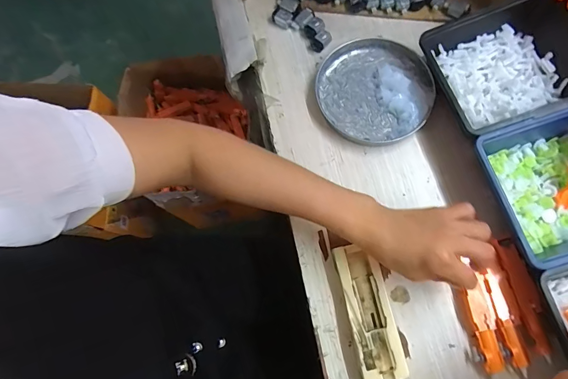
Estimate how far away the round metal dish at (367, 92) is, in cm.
44.6
